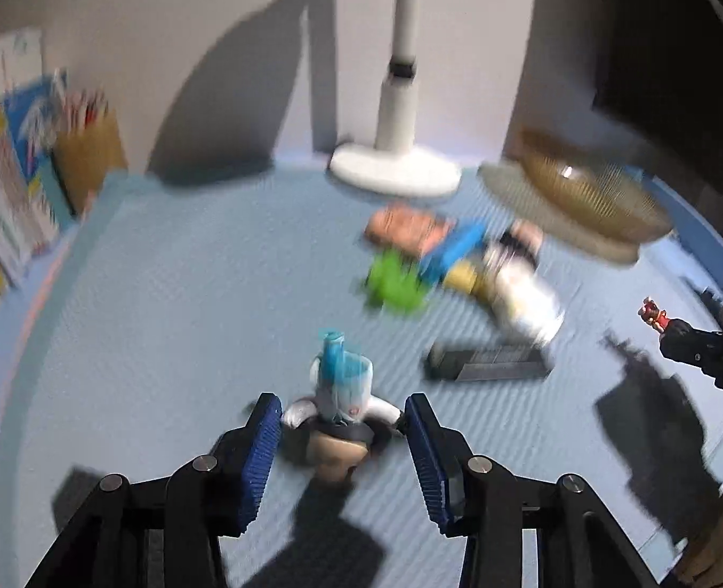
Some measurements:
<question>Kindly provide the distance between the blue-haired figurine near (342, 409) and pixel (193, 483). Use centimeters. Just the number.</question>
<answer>6.5</answer>
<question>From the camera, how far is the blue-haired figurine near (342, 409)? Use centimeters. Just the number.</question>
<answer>11.7</answer>
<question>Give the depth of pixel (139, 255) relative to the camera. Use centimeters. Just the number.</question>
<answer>24.1</answer>
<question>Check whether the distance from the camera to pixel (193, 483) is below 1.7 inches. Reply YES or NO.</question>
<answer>NO.</answer>
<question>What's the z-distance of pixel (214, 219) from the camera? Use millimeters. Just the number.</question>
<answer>284</answer>
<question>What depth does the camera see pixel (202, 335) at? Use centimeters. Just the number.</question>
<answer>18.9</answer>
